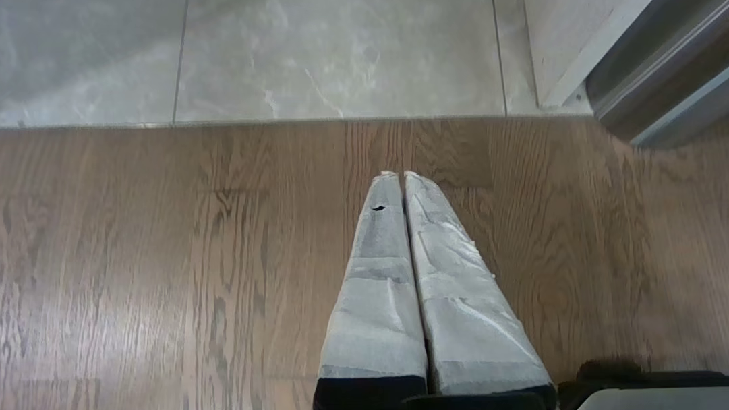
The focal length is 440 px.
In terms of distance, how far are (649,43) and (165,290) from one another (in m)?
0.842

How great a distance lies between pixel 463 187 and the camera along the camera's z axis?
2.527ft

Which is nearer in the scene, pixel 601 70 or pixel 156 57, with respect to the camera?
pixel 601 70

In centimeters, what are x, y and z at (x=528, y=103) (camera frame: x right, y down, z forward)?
(30.2, -18.7, 81.4)

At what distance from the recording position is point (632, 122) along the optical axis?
0.742 metres

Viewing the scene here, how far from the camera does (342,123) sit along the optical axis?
2.637 feet

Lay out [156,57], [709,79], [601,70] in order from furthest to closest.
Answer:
[156,57]
[601,70]
[709,79]

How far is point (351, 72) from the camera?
32.79 inches

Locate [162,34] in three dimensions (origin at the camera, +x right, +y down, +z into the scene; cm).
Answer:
(-39.6, -33.5, 85.7)

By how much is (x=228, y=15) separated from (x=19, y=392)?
75.0cm

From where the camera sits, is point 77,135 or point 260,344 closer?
point 260,344

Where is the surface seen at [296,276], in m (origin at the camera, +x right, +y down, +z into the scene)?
(-0.114, 0.120, 0.727)

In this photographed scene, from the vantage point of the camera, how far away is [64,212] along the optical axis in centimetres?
75.7

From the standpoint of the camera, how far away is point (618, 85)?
0.721 m

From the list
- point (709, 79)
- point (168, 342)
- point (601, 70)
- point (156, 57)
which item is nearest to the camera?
point (709, 79)

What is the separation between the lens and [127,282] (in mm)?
723

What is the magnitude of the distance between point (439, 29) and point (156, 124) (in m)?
0.566

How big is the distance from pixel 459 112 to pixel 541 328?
0.399m

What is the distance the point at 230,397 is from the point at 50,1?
2.802 ft

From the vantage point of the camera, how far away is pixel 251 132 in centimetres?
79.8

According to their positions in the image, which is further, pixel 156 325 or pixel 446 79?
pixel 446 79

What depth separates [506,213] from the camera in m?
0.757

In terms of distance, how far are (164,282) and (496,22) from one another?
30.61 inches
